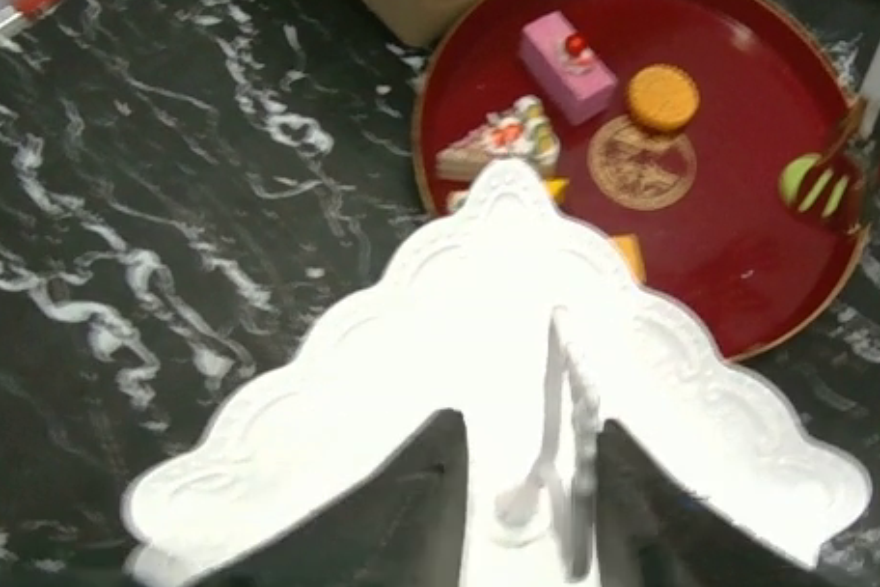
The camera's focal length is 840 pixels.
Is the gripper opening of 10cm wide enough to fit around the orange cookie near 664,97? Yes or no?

yes

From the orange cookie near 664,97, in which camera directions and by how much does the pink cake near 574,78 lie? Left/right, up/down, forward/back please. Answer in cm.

left: 6.3cm, up: 0.4cm and back: 2.9cm

